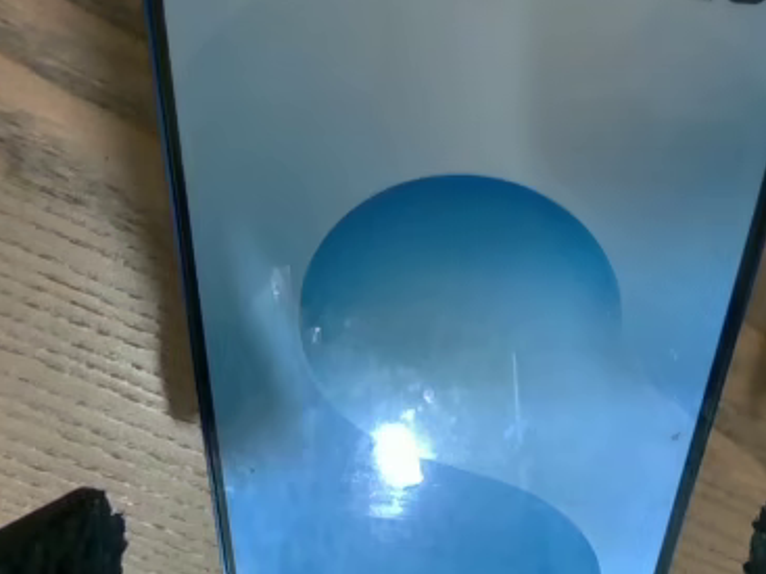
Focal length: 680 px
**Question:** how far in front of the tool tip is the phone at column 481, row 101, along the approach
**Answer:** about 1.1 centimeters

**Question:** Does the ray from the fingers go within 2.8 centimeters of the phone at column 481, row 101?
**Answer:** no

